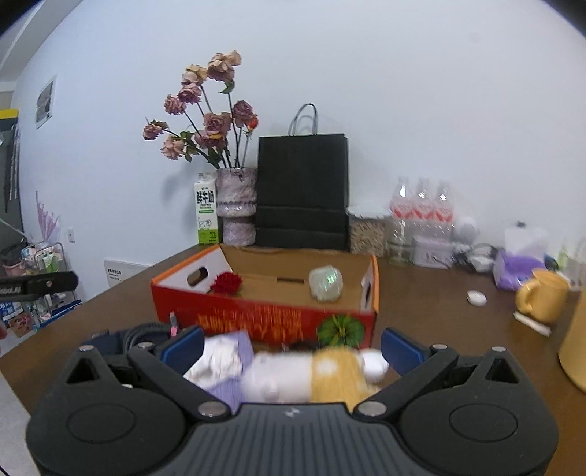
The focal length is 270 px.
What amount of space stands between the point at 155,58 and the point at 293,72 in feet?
2.170

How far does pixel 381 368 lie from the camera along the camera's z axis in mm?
287

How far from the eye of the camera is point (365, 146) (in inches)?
28.62

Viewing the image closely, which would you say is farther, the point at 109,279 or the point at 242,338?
the point at 109,279

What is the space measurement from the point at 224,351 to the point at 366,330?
0.555ft

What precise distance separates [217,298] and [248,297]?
0.163 metres

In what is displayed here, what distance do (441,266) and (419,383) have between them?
26.45 inches

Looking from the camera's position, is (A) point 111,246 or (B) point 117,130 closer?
(B) point 117,130

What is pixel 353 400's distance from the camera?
0.202 metres

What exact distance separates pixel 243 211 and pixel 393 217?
428 millimetres

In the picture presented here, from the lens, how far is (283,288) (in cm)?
53.6

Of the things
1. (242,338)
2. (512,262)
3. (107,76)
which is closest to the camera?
(242,338)

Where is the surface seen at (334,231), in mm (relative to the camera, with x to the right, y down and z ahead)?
(109, -88, 721)

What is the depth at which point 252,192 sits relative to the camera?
0.785m

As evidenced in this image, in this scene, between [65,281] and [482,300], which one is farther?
[482,300]

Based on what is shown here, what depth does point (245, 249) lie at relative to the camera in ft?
1.860

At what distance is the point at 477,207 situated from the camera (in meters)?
0.674

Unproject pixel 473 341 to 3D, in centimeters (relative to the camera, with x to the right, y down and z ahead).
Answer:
(27.3, 11.8, 33.8)

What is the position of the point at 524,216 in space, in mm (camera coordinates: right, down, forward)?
(732, -151, 623)

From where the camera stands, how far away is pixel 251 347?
33.0 cm

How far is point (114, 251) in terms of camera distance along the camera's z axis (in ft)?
3.896

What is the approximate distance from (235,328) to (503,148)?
2.839 feet

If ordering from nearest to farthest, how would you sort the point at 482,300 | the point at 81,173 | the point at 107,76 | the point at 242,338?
the point at 242,338 → the point at 482,300 → the point at 107,76 → the point at 81,173
